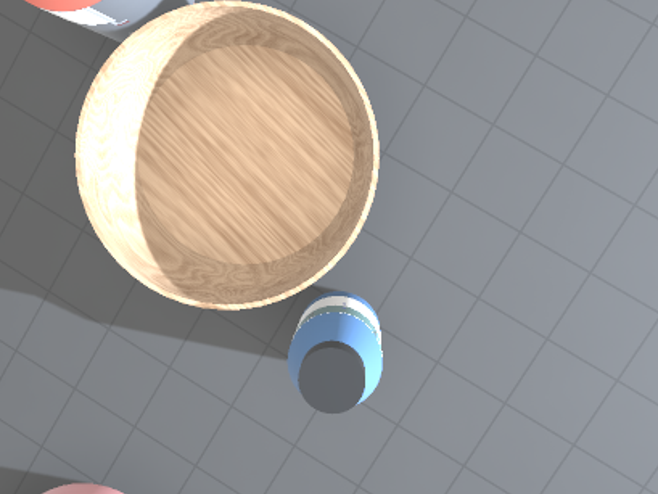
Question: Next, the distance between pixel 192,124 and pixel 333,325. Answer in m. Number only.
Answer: 0.146

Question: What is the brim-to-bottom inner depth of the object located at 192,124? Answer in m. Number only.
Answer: 0.063

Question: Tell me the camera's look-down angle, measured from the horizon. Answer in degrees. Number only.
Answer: 82

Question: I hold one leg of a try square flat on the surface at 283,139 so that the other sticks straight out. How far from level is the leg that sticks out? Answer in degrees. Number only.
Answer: 90

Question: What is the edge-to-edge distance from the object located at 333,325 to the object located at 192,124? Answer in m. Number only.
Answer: 0.015

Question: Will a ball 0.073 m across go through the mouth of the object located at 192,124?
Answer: yes

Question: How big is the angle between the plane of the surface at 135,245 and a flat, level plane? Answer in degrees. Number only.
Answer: 83

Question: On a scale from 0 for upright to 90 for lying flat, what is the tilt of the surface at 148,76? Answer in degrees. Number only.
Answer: 15

